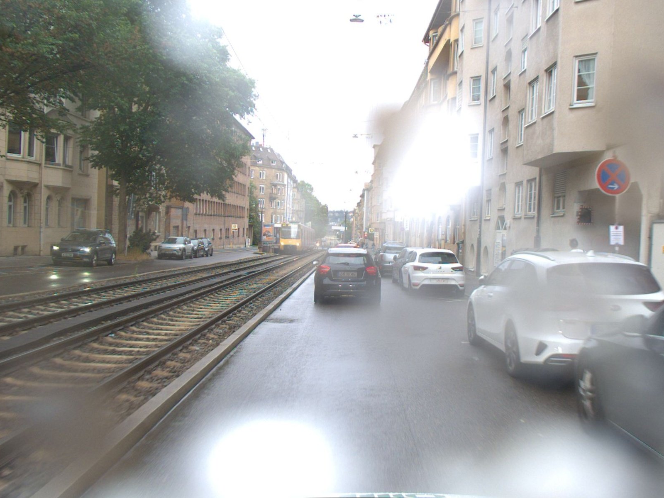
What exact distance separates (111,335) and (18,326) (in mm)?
1488

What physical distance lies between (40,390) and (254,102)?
3457cm

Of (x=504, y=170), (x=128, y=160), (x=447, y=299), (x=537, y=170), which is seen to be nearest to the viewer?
(x=447, y=299)

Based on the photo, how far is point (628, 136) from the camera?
17.1 m

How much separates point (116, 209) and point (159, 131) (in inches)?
493

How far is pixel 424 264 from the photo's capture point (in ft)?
67.4

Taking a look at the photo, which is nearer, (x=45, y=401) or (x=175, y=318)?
(x=45, y=401)

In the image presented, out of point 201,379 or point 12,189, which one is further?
point 12,189

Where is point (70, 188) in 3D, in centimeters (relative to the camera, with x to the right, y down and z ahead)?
(-1494, -331, 3889)

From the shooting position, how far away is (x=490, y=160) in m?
31.3

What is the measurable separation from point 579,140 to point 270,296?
9485 mm

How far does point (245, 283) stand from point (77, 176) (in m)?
20.9

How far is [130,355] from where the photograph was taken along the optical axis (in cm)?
995

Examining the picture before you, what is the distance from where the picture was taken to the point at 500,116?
2962cm

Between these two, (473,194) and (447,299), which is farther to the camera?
(473,194)

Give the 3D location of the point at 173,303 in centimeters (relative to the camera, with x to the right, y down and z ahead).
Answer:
(-366, 119, 1568)

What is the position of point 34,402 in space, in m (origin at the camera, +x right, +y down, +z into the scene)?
(-3.03, 1.49, 6.96)

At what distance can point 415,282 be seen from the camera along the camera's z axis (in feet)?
67.5

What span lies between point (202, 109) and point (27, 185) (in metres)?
9.89

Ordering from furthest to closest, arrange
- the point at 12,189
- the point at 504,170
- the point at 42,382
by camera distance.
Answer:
the point at 12,189 > the point at 504,170 > the point at 42,382

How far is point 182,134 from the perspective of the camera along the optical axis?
4477cm

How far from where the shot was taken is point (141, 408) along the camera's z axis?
6536 mm

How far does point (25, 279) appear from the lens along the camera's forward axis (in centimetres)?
2227
